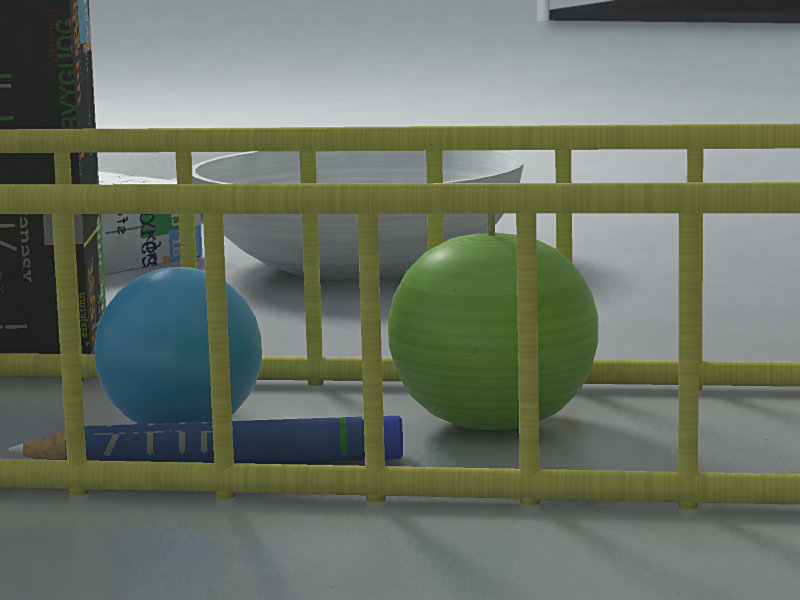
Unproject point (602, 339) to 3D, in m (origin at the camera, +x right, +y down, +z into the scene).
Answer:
(0.082, 0.016, 0.810)

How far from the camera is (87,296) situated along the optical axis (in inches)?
31.57

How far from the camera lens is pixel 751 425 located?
0.677m

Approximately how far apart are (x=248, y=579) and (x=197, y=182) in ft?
1.394

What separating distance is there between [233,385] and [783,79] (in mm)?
1255

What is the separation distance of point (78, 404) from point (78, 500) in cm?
2.9

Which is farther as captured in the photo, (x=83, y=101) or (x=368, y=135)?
(x=83, y=101)

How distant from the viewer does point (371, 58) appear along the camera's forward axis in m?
2.174

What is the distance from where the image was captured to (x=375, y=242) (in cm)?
58.8

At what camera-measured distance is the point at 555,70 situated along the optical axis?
197.8cm

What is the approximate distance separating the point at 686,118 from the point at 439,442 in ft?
3.048

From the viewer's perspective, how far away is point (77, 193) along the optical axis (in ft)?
1.957

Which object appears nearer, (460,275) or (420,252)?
(460,275)

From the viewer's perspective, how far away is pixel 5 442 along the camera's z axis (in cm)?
68.0

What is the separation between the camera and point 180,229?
0.743 m

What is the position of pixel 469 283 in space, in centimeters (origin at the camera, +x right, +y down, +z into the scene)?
(2.2, -0.5, 64.9)

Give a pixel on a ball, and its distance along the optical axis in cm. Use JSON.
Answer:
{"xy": [172, 348], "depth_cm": 65.4}

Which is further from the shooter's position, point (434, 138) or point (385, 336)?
point (385, 336)
